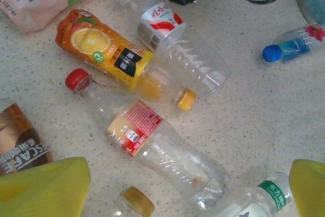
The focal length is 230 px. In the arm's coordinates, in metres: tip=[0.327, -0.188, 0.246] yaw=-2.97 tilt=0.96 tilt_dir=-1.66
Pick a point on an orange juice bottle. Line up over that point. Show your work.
Orange juice bottle: at (115, 57)
Where the gripper would land: (131, 185)
Error right in the picture ≈ -0.040 m
Error up in the picture ≈ 0.151 m
Picture right, in the arm's axes = (cos(yaw), sin(yaw)) = (cos(-2.97), sin(-2.97)) = (-0.985, -0.171)
Picture up, in the arm's axes = (-sin(yaw), cos(yaw)) = (0.171, -0.985)
Move = error right × picture right + error up × picture up = -0.040 × (-0.985, -0.171) + 0.151 × (0.171, -0.985) = (0.065, -0.142) m
Target = tip + move = (0.327, -0.188) + (0.065, -0.142) = (0.392, -0.330) m
Length of the move = √(0.065² + (-0.142)²) = 0.156 m
Lined up already (within 0.02 m)? 0.156 ≥ 0.02, so no
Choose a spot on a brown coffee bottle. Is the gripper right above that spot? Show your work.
Brown coffee bottle: at (18, 143)
Where the gripper would land: (131, 185)
Error right in the picture ≈ -0.120 m
Error up in the picture ≈ 0.036 m
Picture right, in the arm's axes = (cos(yaw), sin(yaw)) = (cos(-2.97), sin(-2.97)) = (-0.985, -0.171)
Picture up, in the arm's axes = (-sin(yaw), cos(yaw)) = (0.171, -0.985)
Move = error right × picture right + error up × picture up = -0.120 × (-0.985, -0.171) + 0.036 × (0.171, -0.985) = (0.124, -0.015) m
Target = tip + move = (0.327, -0.188) + (0.124, -0.015) = (0.451, -0.203) m
Length of the move = √(0.124² + (-0.015)²) = 0.125 m
Lined up (within 0.02 m)? 0.125 ≥ 0.02, so no
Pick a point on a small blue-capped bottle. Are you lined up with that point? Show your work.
Small blue-capped bottle: at (291, 47)
Where the gripper would land: (131, 185)
Error right in the picture ≈ 0.263 m
Error up in the picture ≈ 0.238 m
Picture right, in the arm's axes = (cos(yaw), sin(yaw)) = (cos(-2.97), sin(-2.97)) = (-0.985, -0.171)
Picture up, in the arm's axes = (-sin(yaw), cos(yaw)) = (0.171, -0.985)
Move = error right × picture right + error up × picture up = 0.263 × (-0.985, -0.171) + 0.238 × (0.171, -0.985) = (-0.218, -0.279) m
Target = tip + move = (0.327, -0.188) + (-0.218, -0.279) = (0.109, -0.467) m
Length of the move = √((-0.218)² + (-0.279)²) = 0.354 m
Lined up (within 0.02 m)? 0.354 ≥ 0.02, so no
